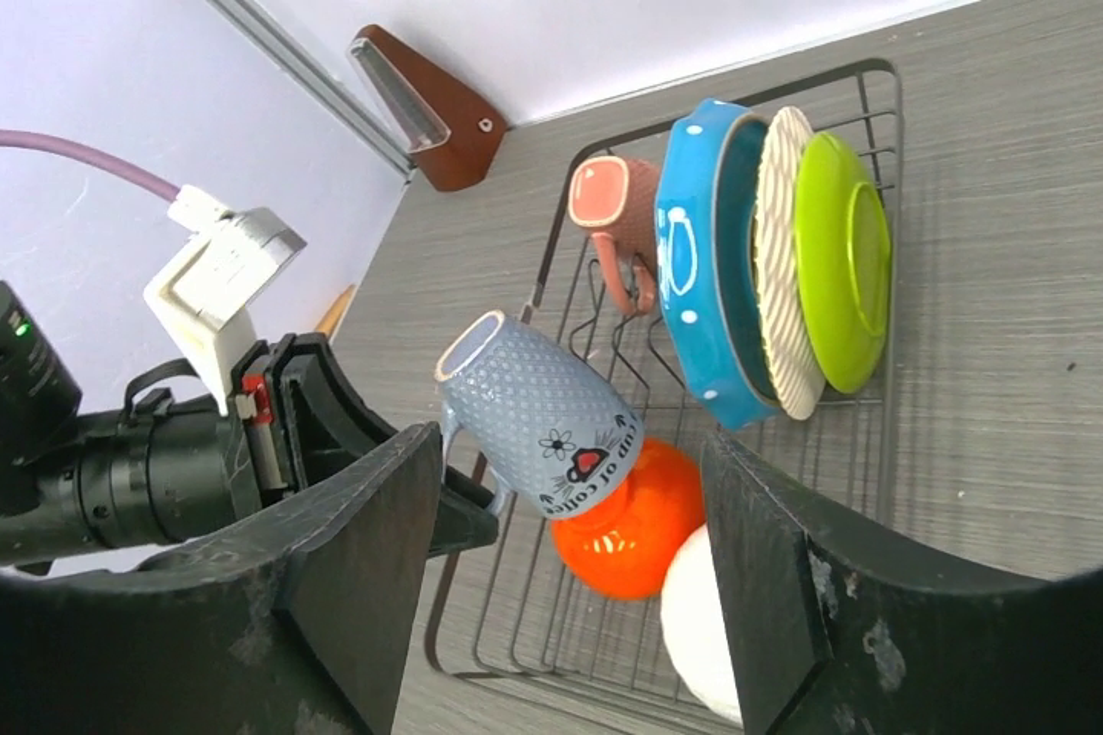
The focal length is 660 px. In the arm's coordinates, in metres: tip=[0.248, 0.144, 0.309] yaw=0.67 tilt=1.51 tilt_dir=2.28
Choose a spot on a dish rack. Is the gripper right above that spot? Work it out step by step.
Dish rack: at (864, 460)
Going straight down, the gripper lands at: (885, 668)
Error right in the picture ≈ 0.018 m, ignoring height (the point only appears left of the landing spot because of the viewpoint)
Error up in the picture ≈ 0.119 m
Picture right, in the arm's axes = (cos(yaw), sin(yaw)) = (cos(0.67), sin(0.67)) = (0.784, 0.621)
Picture up, in the arm's axes = (-sin(yaw), cos(yaw)) = (-0.621, 0.784)
Move = error right × picture right + error up × picture up = 0.018 × (0.784, 0.621) + 0.119 × (-0.621, 0.784) = (-0.060, 0.104) m
Goal = tip + move = (0.248, 0.144) + (-0.060, 0.104) = (0.188, 0.248) m
Distance to move = √((-0.060)² + 0.104²) = 0.120 m
Lined up (within 0.02 m)? 0.120 ≥ 0.02, so no
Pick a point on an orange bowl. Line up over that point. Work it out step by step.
Orange bowl: at (631, 521)
Going straight down, the gripper lands at: (885, 668)
Error right in the picture ≈ -0.107 m
Error up in the picture ≈ 0.081 m
Picture right, in the arm's axes = (cos(yaw), sin(yaw)) = (cos(0.67), sin(0.67)) = (0.784, 0.621)
Picture up, in the arm's axes = (-sin(yaw), cos(yaw)) = (-0.621, 0.784)
Move = error right × picture right + error up × picture up = -0.107 × (0.784, 0.621) + 0.081 × (-0.621, 0.784) = (-0.134, -0.003) m
Goal = tip + move = (0.248, 0.144) + (-0.134, -0.003) = (0.114, 0.141) m
Distance to move = √((-0.134)² + (-0.003)²) = 0.134 m
Lined up before moving (within 0.02 m)? 0.134 ≥ 0.02, so no
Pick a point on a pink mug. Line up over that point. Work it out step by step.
Pink mug: at (619, 215)
Going straight down, the gripper lands at: (885, 668)
Error right in the picture ≈ -0.072 m
Error up in the picture ≈ 0.269 m
Picture right, in the arm's axes = (cos(yaw), sin(yaw)) = (cos(0.67), sin(0.67)) = (0.784, 0.621)
Picture up, in the arm's axes = (-sin(yaw), cos(yaw)) = (-0.621, 0.784)
Move = error right × picture right + error up × picture up = -0.072 × (0.784, 0.621) + 0.269 × (-0.621, 0.784) = (-0.223, 0.166) m
Goal = tip + move = (0.248, 0.144) + (-0.223, 0.166) = (0.025, 0.310) m
Distance to move = √((-0.223)² + 0.166²) = 0.278 m
Lined up before moving (within 0.02 m)? 0.278 ≥ 0.02, so no
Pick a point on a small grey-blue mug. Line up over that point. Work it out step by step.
Small grey-blue mug: at (540, 417)
Going straight down, the gripper lands at: (885, 668)
Error right in the picture ≈ -0.077 m
Error up in the picture ≈ 0.077 m
Picture right, in the arm's axes = (cos(yaw), sin(yaw)) = (cos(0.67), sin(0.67)) = (0.784, 0.621)
Picture up, in the arm's axes = (-sin(yaw), cos(yaw)) = (-0.621, 0.784)
Move = error right × picture right + error up × picture up = -0.077 × (0.784, 0.621) + 0.077 × (-0.621, 0.784) = (-0.108, 0.013) m
Goal = tip + move = (0.248, 0.144) + (-0.108, 0.013) = (0.140, 0.157) m
Distance to move = √((-0.108)² + 0.013²) = 0.109 m
Lined up before moving (within 0.02 m)? 0.109 ≥ 0.02, so no
